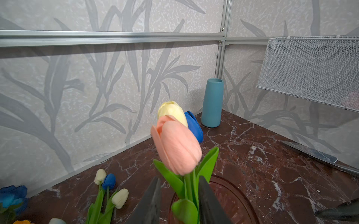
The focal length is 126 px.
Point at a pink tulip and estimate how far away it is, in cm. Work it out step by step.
Position in the image: (176, 147)
Edges: (157, 121), (193, 169)
Size in the image = sqrt((193 - 157)^2 + (169 - 121)^2) = 60 px
Actual size: about 4.6 cm
Depth = focal length * actual size / size in the image = 126 * 4.6 / 60 = 9.7 cm
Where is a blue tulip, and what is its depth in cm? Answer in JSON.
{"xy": [194, 125], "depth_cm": 15.6}
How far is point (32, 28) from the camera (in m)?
0.30
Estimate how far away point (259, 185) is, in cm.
38.8
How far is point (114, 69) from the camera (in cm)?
44.0
